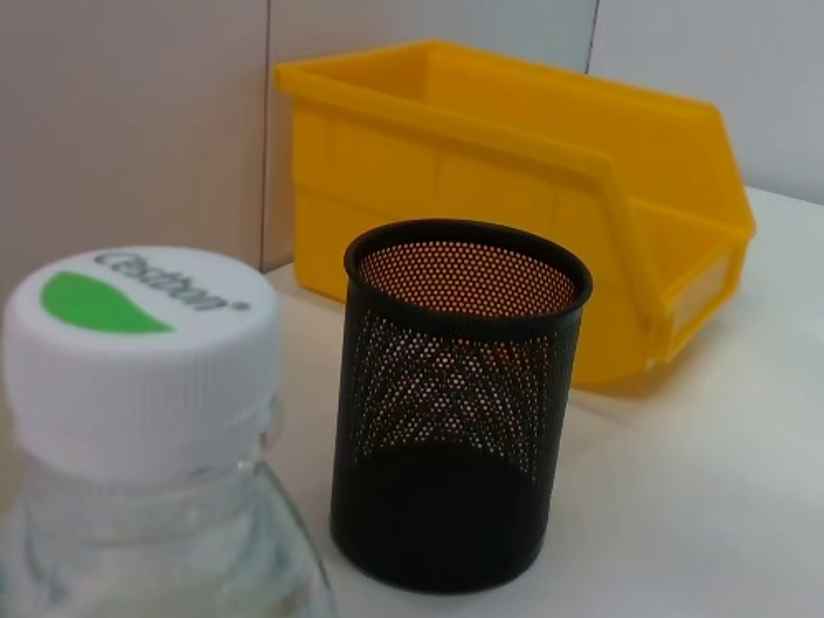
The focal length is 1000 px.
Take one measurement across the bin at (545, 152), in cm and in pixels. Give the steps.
Actual span ≈ 23.5 cm
Opposite edges: (293, 162), (740, 269)
Span in the image = √((740 − 293)² + (269 − 162)²) = 460 px
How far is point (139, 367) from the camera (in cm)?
11.1
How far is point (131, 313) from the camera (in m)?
0.117
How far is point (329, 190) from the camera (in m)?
0.497
